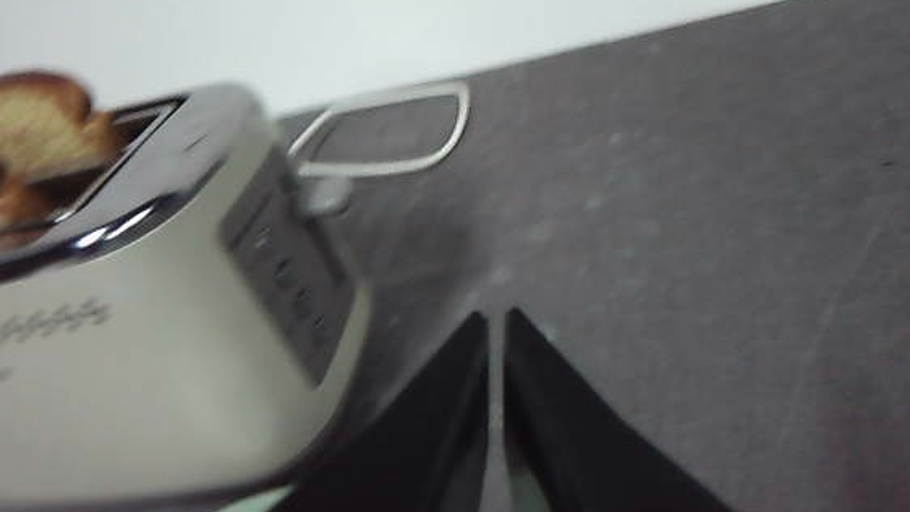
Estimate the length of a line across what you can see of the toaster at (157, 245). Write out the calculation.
Actual span ≈ 20.7 cm
Opposite edges: (149, 102), (173, 495)
Span in pixels = √((173 - 149)² + (495 - 102)²) = 394 px
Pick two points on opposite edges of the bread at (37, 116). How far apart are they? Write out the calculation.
Actual span ≈ 5.6 cm
Opposite edges: (28, 72), (50, 175)
Span in pixels = √((50 - 28)² + (175 - 72)²) = 105 px
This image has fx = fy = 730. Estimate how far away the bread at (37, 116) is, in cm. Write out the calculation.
Depth = focal length × actual span / span in pixels = 730 × 5.6 / 105 = 38.9 cm
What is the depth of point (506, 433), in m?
0.114
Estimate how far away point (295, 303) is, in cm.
37.6
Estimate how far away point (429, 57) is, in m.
0.792
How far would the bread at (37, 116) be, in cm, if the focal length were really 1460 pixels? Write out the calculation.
Depth = focal length × actual span / span in pixels = 1460 × 5.6 / 105 = 77.9 cm
